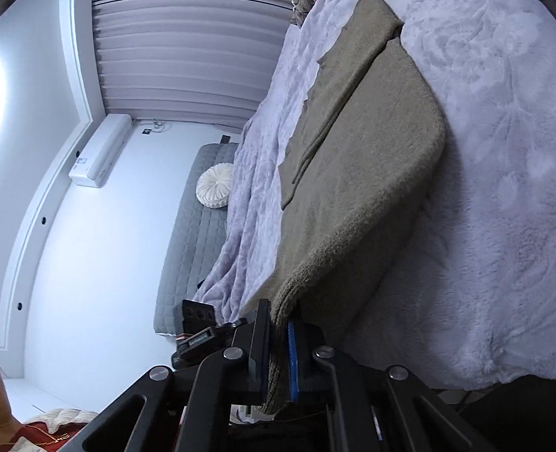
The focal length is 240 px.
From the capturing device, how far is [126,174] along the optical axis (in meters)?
1.907

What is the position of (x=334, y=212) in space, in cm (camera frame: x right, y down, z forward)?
(5.2, -1.2, 21.4)

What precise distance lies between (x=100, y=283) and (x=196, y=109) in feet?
6.144

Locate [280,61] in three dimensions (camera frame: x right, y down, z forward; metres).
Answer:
(0.017, -1.058, 1.272)

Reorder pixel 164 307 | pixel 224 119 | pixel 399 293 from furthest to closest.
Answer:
pixel 224 119 > pixel 164 307 > pixel 399 293

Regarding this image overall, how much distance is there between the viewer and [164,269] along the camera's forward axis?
56.96 inches

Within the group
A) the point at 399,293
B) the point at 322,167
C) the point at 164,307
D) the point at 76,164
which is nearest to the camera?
the point at 399,293

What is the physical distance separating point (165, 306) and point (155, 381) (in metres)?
1.518

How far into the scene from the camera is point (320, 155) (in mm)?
305

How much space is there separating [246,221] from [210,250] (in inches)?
25.04

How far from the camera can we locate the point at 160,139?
7.209ft

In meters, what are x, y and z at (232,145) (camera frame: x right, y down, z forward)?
(-0.398, -0.718, 2.033)

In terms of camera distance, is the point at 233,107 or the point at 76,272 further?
the point at 233,107

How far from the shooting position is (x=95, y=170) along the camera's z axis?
168.0cm

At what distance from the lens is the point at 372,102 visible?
0.561 feet

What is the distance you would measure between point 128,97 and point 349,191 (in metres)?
2.743

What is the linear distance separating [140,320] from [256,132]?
1524 mm

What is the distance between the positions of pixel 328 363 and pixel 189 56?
2.309 metres

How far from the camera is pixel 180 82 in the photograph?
1847 mm

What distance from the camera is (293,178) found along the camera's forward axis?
45.2cm

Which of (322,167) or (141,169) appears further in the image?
(141,169)

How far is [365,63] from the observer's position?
20.1 centimetres

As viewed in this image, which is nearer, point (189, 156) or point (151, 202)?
point (151, 202)
